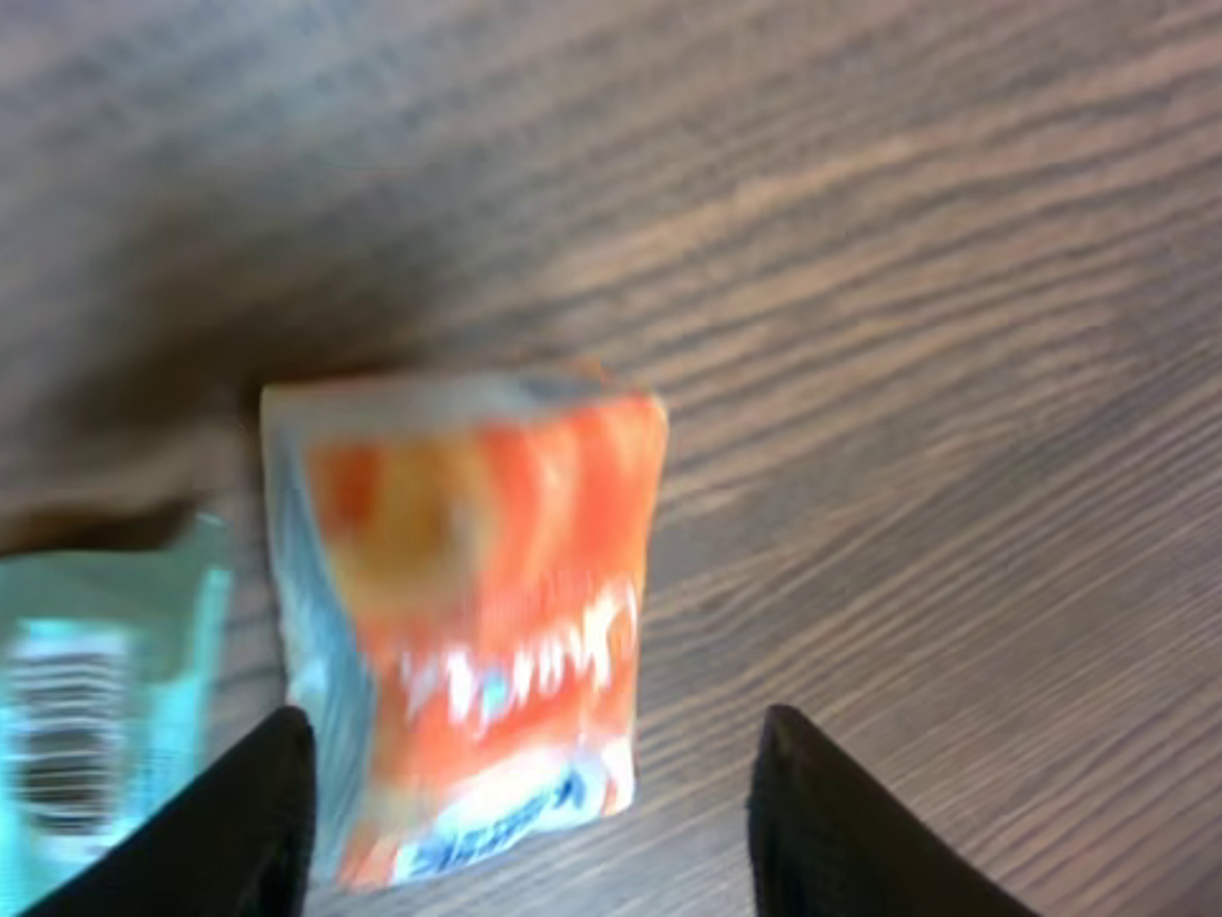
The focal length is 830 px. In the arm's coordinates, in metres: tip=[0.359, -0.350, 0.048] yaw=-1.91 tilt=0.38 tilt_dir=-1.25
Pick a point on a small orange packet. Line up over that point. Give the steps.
Small orange packet: pixel (459, 485)
Going straight down, the gripper lands at: (473, 672)
Offset right in the image ≈ -0.001 m
Offset up in the image ≈ 0.026 m
Image right, in the arm's axes = (cos(yaw), sin(yaw)) = (cos(-1.91), sin(-1.91)) = (-0.333, -0.943)
Image up, in the arm's axes = (-sin(yaw), cos(yaw)) = (0.943, -0.333)
Move = offset right × image right + offset up × image up = -0.001 × (-0.333, -0.943) + 0.026 × (0.943, -0.333) = (0.025, -0.008) m
Goal = tip + move = (0.359, -0.350) + (0.025, -0.008) = (0.384, -0.358) m
Distance to move = √(0.025² + (-0.008)²) = 0.026 m
Already lined up (within 0.02 m)? 0.026 ≥ 0.02, so no
